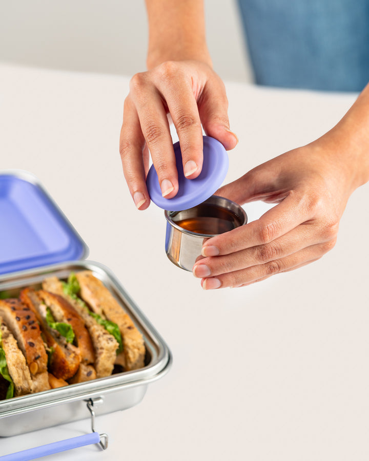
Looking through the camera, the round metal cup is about 26 inches away.
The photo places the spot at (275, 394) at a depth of 28 inches.
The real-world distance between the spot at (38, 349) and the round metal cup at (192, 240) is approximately 6 inches.
